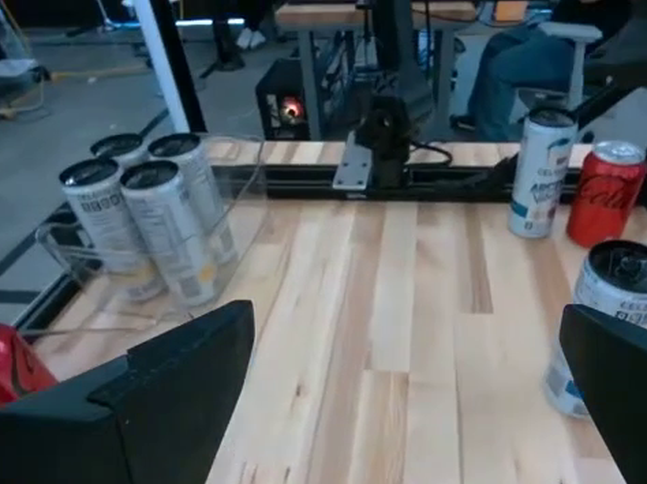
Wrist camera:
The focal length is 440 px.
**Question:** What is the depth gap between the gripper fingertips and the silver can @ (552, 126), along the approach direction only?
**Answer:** 0.407 metres

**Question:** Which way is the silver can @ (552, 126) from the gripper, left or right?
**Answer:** Right

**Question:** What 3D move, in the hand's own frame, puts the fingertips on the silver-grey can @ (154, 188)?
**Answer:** Left by 0.210 metres; down by 0.032 metres; forward by 0.303 metres

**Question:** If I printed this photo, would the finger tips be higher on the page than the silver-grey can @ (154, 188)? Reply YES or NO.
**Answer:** NO

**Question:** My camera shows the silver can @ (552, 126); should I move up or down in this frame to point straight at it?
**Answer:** Up

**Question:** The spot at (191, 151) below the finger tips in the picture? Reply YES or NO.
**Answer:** NO

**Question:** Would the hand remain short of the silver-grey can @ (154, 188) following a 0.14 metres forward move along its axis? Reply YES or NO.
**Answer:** YES

